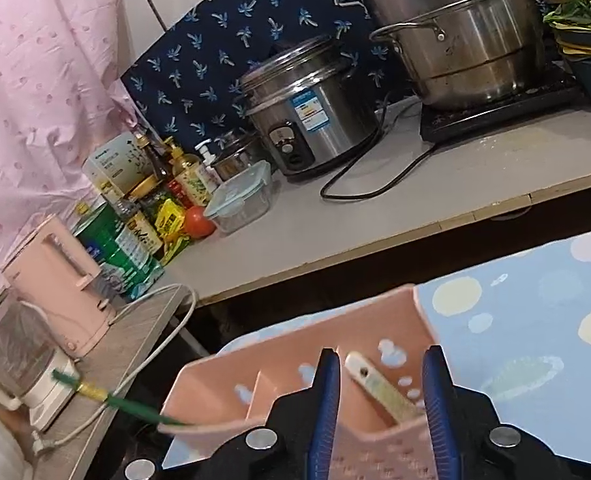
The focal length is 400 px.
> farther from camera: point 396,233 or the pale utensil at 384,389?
point 396,233
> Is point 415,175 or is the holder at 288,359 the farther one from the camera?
point 415,175
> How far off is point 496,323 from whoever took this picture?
32.3 cm
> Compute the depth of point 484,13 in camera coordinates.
47.7 cm
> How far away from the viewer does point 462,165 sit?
53.9 cm
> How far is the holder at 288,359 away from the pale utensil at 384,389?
6.4 cm
